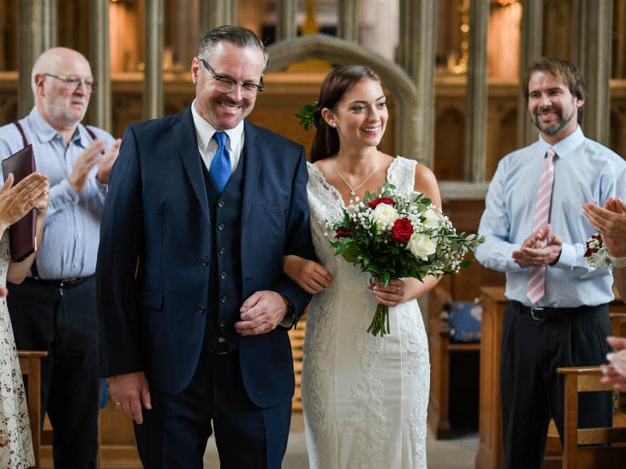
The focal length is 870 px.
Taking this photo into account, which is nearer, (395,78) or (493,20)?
(395,78)

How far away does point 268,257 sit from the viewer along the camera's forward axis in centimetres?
244

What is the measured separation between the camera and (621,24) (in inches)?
350

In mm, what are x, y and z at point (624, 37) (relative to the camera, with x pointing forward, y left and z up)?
(8873, -3144, 1991)

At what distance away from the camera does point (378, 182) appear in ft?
9.42

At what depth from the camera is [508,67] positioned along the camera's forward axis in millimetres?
9000

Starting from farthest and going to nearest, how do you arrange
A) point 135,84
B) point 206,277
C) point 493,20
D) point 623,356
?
point 493,20, point 135,84, point 206,277, point 623,356

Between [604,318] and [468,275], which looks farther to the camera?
[468,275]

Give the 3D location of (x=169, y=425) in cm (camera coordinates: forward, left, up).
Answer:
(236, 39, -52)

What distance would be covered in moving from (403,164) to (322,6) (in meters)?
7.99

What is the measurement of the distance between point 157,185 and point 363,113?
0.75 m

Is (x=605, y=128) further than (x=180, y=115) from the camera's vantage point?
Yes

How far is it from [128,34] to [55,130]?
5898 mm

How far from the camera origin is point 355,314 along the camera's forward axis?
2.77 m

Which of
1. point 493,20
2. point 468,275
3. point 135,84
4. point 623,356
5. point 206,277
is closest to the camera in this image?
point 623,356

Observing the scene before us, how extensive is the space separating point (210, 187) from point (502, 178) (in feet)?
5.31

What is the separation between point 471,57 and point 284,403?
13.9ft

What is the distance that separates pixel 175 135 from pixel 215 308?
0.49 metres

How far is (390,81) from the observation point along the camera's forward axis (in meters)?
6.18

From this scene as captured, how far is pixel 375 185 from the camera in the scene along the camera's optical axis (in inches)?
113

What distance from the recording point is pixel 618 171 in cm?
342

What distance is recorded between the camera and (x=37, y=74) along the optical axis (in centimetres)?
357

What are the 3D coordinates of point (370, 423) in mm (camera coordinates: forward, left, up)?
(2726, -181, -590)
